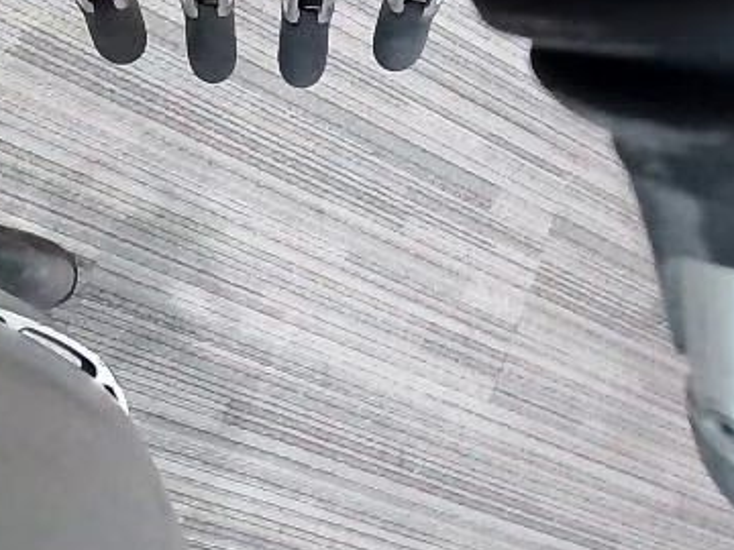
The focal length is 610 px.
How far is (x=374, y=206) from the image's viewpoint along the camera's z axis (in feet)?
2.13

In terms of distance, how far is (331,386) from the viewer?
0.65 meters

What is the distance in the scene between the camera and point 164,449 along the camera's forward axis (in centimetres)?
58.9

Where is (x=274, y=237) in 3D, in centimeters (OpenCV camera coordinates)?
(-9.2, -3.8, 61.0)

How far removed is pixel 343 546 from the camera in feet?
2.20

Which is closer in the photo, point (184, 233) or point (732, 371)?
point (732, 371)

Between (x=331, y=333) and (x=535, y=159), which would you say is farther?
(x=535, y=159)

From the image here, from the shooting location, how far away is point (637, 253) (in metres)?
0.79

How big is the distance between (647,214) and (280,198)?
0.53 m

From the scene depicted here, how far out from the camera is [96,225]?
541mm

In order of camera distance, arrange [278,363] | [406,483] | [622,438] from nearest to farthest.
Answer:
[278,363], [406,483], [622,438]

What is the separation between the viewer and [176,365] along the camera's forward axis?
1.917 feet

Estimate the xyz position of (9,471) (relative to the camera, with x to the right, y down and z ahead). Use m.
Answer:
(-0.061, 0.033, 0.102)

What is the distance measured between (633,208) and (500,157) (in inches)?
7.48

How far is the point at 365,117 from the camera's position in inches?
25.00

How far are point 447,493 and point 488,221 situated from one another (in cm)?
29.9

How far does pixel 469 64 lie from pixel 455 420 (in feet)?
1.27

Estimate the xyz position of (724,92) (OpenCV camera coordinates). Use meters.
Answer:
(0.037, -0.019, 0.069)

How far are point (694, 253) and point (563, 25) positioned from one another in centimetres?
3.8

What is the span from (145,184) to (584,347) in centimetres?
53.0

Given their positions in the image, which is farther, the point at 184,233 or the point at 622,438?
the point at 622,438

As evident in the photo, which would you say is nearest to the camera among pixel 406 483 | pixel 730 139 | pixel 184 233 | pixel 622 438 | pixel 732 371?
pixel 730 139

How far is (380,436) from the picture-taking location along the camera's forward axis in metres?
0.68
